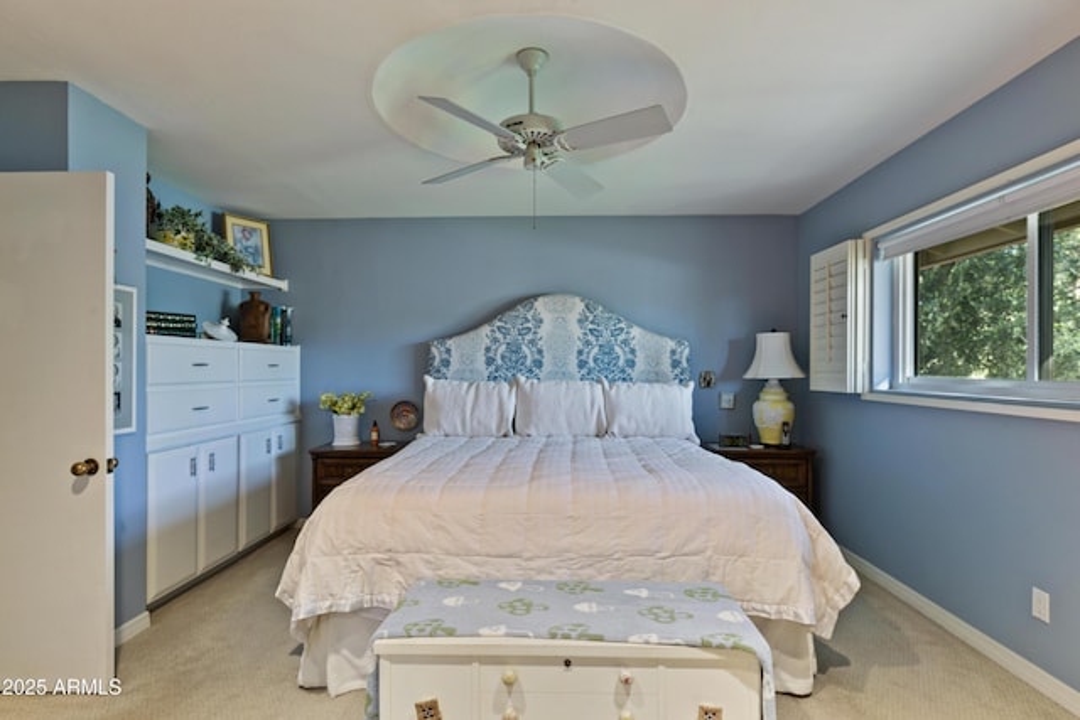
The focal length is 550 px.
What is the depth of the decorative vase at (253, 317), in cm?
382.0
